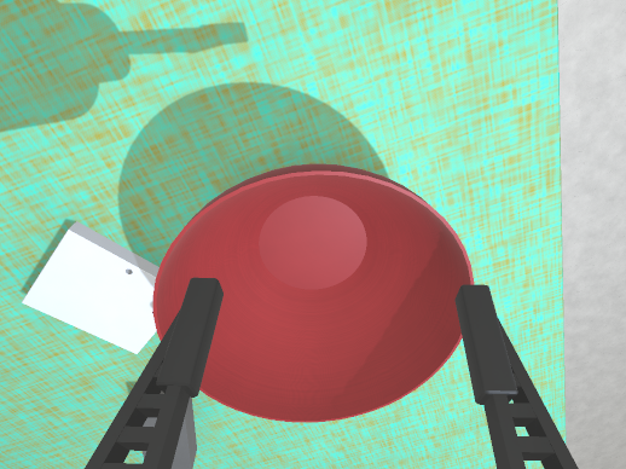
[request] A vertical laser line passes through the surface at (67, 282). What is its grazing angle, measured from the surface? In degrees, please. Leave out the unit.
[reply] 90
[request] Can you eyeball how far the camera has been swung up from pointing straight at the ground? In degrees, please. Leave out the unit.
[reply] 28
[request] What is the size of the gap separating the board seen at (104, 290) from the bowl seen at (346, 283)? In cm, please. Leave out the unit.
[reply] 5
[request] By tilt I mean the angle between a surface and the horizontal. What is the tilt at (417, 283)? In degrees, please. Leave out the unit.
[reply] 60
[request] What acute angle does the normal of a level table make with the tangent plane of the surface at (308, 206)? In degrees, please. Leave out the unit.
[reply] 90
